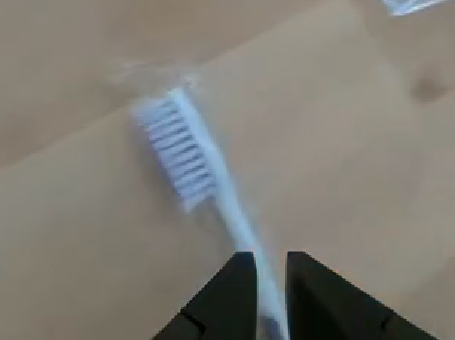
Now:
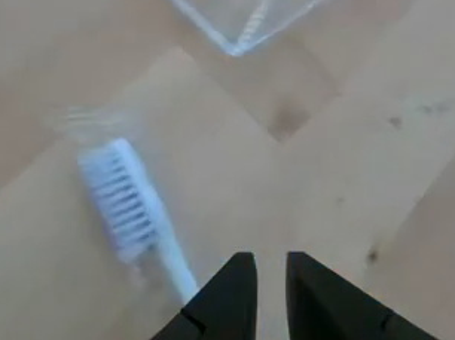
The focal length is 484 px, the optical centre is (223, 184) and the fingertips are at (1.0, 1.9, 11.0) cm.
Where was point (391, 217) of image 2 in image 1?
out of view
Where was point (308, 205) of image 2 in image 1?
[426, 174]
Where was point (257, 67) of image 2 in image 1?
[414, 31]
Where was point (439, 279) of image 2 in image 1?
out of view
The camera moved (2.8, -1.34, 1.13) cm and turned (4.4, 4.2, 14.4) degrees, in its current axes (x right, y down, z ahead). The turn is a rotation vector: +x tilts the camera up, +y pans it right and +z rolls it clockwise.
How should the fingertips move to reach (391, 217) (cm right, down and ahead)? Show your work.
Match in image 1: out of view, so can't triangulate
Estimated depth ~ 16.0 cm
Right of the camera = (x - centre x) * depth / focal length = (391 - 223) * 16.0 / 484 = 5.6 cm
Down from the camera = (y - centre y) * depth / focal length = (217 - 184) * 16.0 / 484 = 1.1 cm
Offset = (right, down, depth) - fingertips = (5.6, 1.1, 16.0) - (1.0, 1.9, 11.0) = (4.6, -0.8, 5.0) cm
Is that point where the fingertips would close? no
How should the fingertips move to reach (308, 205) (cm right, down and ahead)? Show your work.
Match in image 1: (426, 174)
Lens distortion: small
Without the rotation = (426, 174) rotated by (-4.4, -4.2, -14.4) degrees = (381, 166)
Shift in x = 381 - 308 = 73 px
Pixels from centre = 381 - 223 = 158 px
Depth = (focal length * move right - pixels from centre * move ahead) / shift = (484 * 2.8 - 158 * 1.13) / 73 = (1355.2 - 178.54) / 73 = 1176.66 / 73 = 16.1 cm
Right of the camera = (x - centre x) * depth / focal length = (308 - 223) * 16.1 / 484 = 2.8 cm
Down from the camera = (y - centre y) * depth / focal length = (205 - 184) * 16.1 / 484 = 0.7 cm
Offset = (right, down, depth) - fingertips = (2.8, 0.7, 16.1) - (1.0, 1.9, 11.0) = (1.8, -1.2, 5.1) cm
Is that point where the fingertips would close? no
